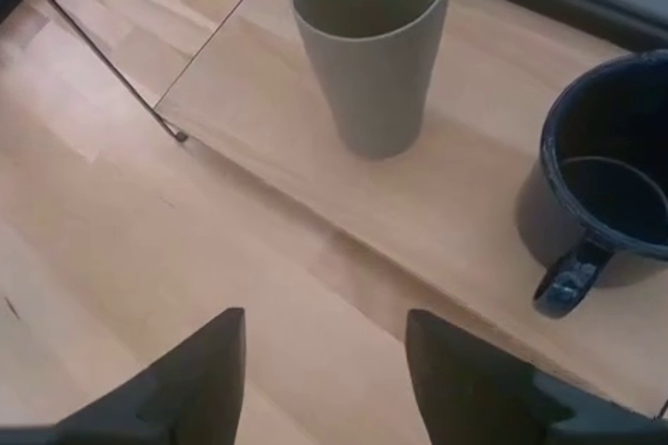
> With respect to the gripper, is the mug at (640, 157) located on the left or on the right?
Right
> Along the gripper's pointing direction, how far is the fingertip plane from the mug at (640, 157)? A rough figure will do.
About 7 inches
